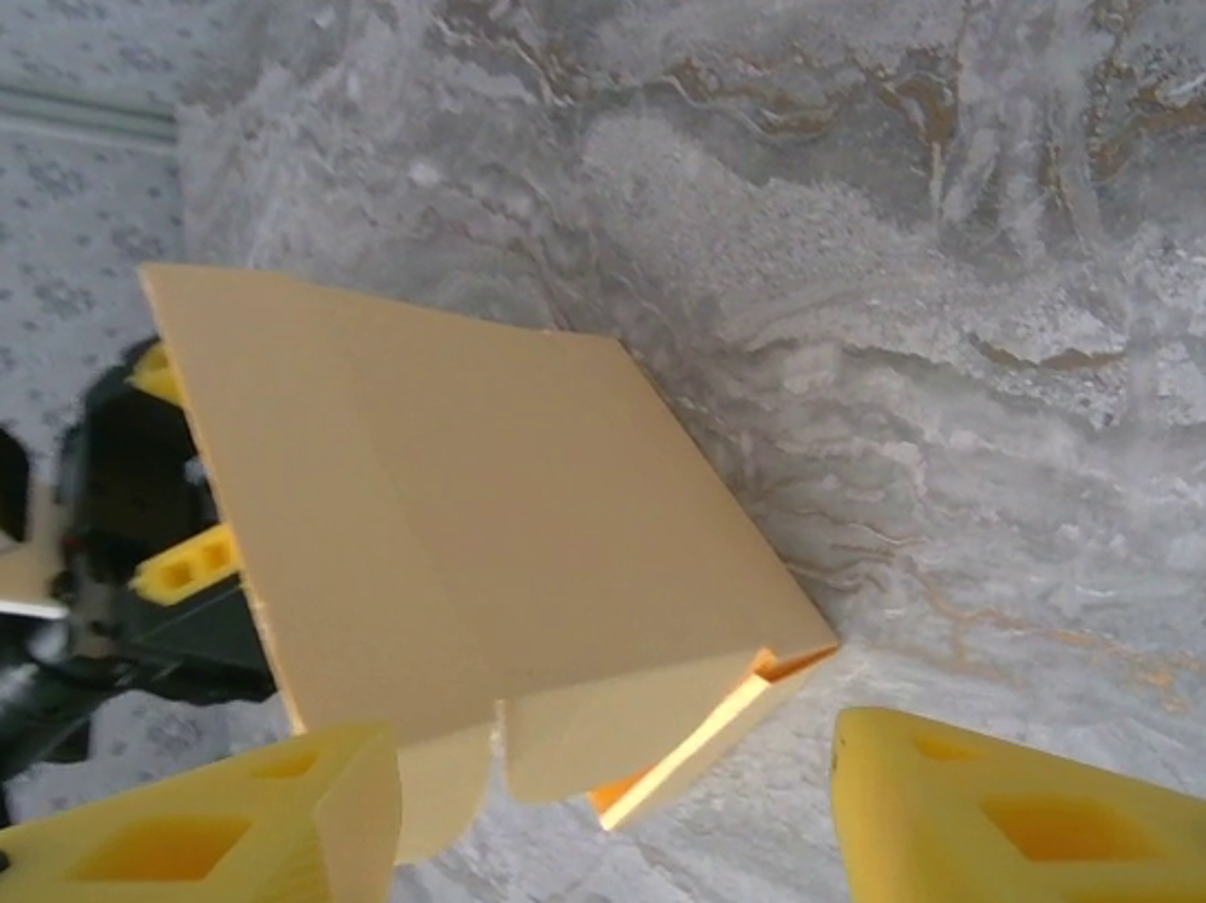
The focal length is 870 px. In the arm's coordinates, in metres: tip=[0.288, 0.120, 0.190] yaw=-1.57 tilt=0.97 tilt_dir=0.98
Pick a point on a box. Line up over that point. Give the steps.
Box: pixel (471, 519)
Where the gripper would land: (1173, 583)
Gap right in the picture ≈ -0.116 m
Gap up in the picture ≈ 0.018 m
Picture right, in the arm's axes = (cos(yaw), sin(yaw)) = (cos(-1.57), sin(-1.57)) = (0.001, -1.000)
Picture up, in the arm's axes = (-sin(yaw), cos(yaw)) = (1.000, 0.001)
Move = gap right * picture right + gap up * picture up = -0.116 * (0.001, -1.000) + 0.018 * (1.000, 0.001) = (0.018, 0.116) m
Goal = tip + move = (0.288, 0.120) + (0.018, 0.116) = (0.306, 0.236) m
Length of the move = sqrt(0.018^2 + 0.116^2) = 0.117 m
Lined up before moving (within 0.02 m)? 0.117 >= 0.02, so no
